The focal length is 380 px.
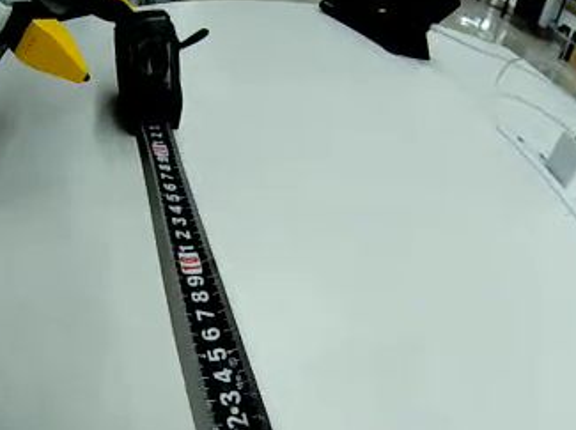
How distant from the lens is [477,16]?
402.6 cm

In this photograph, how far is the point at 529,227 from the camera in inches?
10.97

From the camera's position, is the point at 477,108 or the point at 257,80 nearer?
the point at 257,80

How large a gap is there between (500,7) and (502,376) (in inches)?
224.48

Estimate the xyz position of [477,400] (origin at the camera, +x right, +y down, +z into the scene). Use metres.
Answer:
(0.105, 0.093, 0.164)

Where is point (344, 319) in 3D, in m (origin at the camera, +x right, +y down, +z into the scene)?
(0.030, 0.052, 0.184)

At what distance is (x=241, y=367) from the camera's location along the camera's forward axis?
147 mm

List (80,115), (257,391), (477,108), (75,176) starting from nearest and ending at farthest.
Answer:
1. (257,391)
2. (75,176)
3. (80,115)
4. (477,108)

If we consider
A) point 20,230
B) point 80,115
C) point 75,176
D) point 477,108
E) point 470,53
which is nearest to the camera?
point 20,230

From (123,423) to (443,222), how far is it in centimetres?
23.5

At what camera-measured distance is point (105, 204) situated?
0.210 meters

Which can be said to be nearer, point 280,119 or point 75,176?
point 75,176

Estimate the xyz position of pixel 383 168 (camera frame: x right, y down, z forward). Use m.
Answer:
(0.074, -0.036, 0.281)

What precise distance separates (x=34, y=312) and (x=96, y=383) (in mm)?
53

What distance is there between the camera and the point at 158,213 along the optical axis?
20.2 cm

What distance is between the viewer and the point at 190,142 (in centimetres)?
26.4

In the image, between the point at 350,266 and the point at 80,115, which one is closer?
the point at 350,266

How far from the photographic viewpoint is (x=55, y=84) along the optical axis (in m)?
0.319

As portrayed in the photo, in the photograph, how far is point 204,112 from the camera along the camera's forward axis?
0.296 m

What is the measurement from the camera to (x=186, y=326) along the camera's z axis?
155 mm

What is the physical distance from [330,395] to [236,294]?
0.068 m

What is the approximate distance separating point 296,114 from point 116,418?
26.5cm

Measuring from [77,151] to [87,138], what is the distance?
0.055ft
